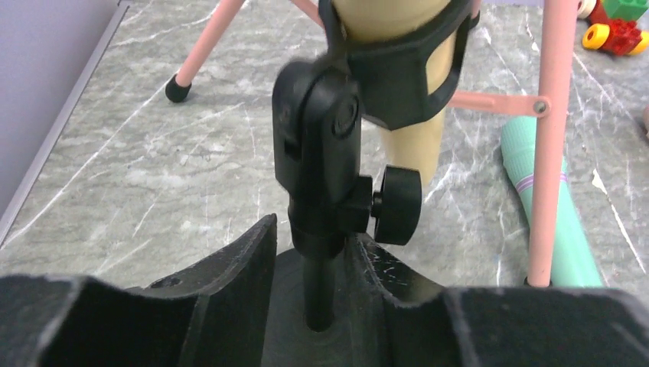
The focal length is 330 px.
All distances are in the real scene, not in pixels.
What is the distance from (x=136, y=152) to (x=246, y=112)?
10.5 centimetres

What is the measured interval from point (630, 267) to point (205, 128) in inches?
15.18

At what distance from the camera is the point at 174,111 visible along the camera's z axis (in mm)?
320

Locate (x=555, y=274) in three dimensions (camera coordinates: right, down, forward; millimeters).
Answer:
(167, 64, 236)

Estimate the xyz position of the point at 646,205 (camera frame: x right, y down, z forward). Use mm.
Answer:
(295, 18, 299)

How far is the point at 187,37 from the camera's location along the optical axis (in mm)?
376

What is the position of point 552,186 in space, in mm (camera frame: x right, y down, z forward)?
(132, 0, 189)

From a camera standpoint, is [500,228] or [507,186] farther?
[507,186]

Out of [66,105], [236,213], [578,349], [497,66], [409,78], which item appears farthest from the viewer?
[497,66]

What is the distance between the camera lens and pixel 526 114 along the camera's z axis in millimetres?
180

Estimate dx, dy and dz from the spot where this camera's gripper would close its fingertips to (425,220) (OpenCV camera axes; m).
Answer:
(0.092, 0.012, 0.129)

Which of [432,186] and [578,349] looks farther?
[432,186]

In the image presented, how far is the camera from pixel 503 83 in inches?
14.59

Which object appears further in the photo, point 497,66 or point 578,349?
point 497,66

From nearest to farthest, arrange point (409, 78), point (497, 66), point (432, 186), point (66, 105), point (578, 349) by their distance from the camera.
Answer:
point (578, 349), point (409, 78), point (432, 186), point (66, 105), point (497, 66)

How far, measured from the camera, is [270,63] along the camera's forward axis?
0.36 meters

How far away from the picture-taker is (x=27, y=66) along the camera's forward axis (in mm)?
296

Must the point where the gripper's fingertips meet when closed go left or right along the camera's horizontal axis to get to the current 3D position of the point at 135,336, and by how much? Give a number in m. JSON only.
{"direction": "left", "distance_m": 0.018}

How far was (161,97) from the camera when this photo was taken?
1.077ft

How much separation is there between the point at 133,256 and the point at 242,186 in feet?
0.32

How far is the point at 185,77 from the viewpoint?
29.8cm

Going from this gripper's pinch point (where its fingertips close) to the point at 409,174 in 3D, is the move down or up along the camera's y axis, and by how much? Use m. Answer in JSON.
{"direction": "up", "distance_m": 0.022}

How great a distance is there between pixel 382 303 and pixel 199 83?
0.34m

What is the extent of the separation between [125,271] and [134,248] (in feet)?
0.06

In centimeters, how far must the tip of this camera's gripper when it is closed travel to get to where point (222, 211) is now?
14.4

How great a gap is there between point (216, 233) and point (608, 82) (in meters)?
0.46

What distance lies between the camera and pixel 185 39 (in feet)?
1.23
